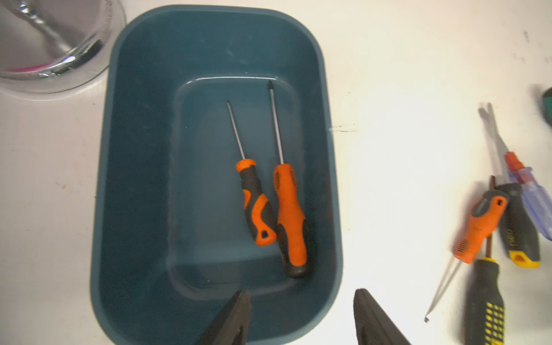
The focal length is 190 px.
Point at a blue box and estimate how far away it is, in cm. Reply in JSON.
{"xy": [134, 178], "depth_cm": 15.7}
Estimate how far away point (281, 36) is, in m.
0.18
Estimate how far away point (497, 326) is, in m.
0.19
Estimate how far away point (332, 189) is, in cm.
14.9
